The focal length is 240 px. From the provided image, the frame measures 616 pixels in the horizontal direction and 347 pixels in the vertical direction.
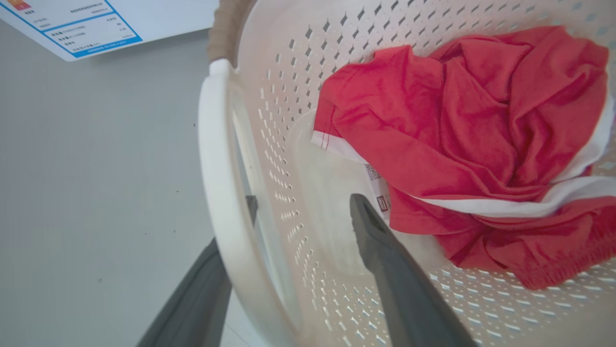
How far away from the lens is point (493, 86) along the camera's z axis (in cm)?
17.0

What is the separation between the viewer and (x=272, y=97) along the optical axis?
16.2 centimetres

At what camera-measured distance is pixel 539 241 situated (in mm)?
147

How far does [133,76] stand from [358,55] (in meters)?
0.246

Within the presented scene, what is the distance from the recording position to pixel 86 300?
229mm

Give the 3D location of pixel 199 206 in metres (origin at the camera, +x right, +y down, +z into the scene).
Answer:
(-0.109, 0.042, 0.241)

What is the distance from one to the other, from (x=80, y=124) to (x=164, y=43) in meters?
0.132

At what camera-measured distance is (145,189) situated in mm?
245

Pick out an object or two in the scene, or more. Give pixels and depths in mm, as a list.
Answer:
- basket (288, 97): 191 mm
- blue-bordered label (72, 24): 189 mm

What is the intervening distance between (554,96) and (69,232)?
1.443ft

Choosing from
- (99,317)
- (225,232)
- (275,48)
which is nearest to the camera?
(225,232)

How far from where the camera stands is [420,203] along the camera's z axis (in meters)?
0.192

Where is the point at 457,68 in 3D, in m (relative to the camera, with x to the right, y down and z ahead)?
(0.119, -0.076, 0.182)

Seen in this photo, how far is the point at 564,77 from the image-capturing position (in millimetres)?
144

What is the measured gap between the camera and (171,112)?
10.07 inches

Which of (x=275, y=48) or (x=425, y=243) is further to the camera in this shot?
(x=425, y=243)

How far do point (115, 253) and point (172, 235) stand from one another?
6.2cm
